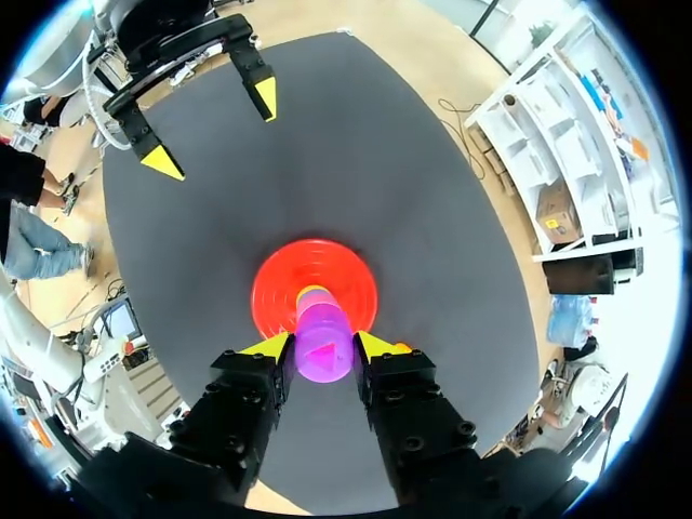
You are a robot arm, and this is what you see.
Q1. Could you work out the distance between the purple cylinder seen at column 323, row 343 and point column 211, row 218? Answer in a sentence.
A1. I get 29.5cm.

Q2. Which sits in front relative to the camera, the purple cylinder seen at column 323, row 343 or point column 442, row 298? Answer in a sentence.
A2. The purple cylinder seen at column 323, row 343 is nearer.

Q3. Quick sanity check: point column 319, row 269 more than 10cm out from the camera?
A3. Yes.

